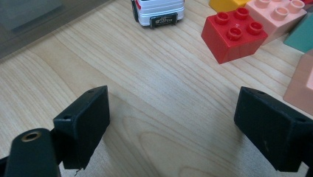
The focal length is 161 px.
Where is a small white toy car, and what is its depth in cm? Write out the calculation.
Location: (159, 11)
Opposite edges: (133, 14), (183, 14)
Apparent size = 183 − 133 = 50 px
Physical size ≈ 4.2 cm
Depth = focal length × physical size ÷ apparent size = 161 × 4.2 ÷ 50 = 13.5 cm
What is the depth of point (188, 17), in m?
0.14
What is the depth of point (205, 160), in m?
0.09
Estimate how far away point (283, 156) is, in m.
0.06
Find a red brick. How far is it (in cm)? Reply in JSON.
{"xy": [233, 33], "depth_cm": 11.1}
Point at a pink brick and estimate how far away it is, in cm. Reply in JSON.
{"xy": [277, 15], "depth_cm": 11.4}
